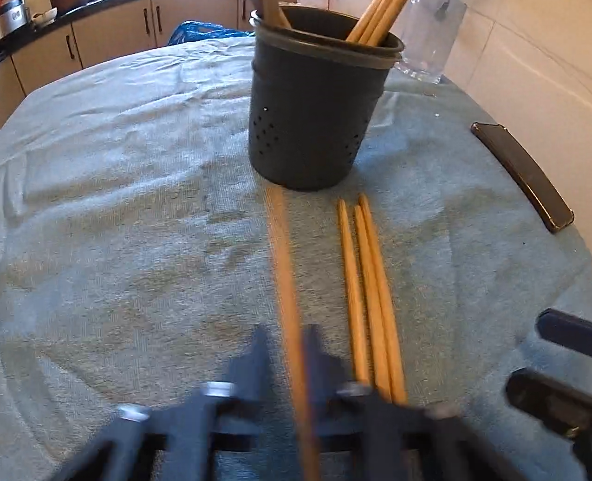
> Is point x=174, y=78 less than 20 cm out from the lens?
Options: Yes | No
No
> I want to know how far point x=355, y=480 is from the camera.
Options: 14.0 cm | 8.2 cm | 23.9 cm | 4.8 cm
4.8 cm
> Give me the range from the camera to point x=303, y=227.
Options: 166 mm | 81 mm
166 mm
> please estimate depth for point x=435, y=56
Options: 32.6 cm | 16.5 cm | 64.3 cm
32.6 cm
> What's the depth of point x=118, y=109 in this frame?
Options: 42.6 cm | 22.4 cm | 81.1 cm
22.4 cm
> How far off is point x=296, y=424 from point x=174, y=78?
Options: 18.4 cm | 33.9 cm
33.9 cm
